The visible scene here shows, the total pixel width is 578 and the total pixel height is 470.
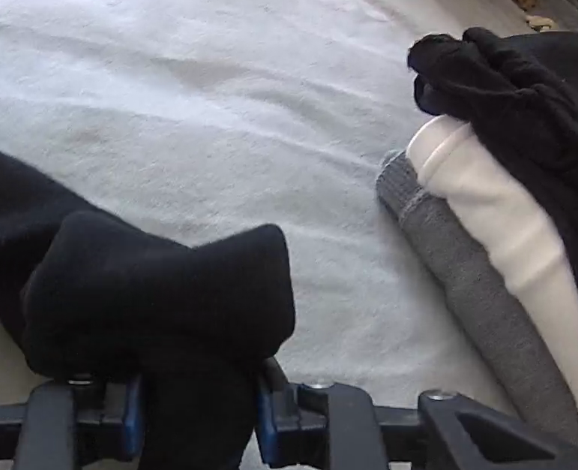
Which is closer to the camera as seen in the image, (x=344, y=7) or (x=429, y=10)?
(x=344, y=7)

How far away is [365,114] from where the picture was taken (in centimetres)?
31.2

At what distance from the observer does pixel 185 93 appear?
10.79 inches

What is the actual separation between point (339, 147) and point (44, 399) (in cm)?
22.5

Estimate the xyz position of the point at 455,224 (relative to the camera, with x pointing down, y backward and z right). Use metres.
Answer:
(-0.004, -0.233, 0.072)

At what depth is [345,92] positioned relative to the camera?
318mm

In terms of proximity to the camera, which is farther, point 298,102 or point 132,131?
point 298,102

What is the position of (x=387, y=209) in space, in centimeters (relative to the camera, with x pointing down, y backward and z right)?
(-1.2, -26.9, 4.8)

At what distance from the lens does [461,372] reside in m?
0.229

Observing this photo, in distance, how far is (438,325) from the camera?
24.1 centimetres

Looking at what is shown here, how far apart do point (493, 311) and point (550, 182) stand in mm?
58

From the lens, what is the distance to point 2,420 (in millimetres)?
83

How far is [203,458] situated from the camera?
0.125 metres

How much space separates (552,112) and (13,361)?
21.3cm

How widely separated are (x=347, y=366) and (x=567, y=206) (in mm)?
105

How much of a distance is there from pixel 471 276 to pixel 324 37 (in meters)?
0.196

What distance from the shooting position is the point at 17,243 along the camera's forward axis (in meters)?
0.155

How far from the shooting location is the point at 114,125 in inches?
9.70

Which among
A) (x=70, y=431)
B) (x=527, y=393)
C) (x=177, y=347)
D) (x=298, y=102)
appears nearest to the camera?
(x=70, y=431)

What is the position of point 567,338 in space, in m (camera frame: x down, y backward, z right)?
(0.039, -0.192, 0.108)

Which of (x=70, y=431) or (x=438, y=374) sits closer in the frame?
(x=70, y=431)

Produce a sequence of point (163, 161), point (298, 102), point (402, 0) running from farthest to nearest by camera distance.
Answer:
point (402, 0), point (298, 102), point (163, 161)

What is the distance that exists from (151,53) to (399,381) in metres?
0.208
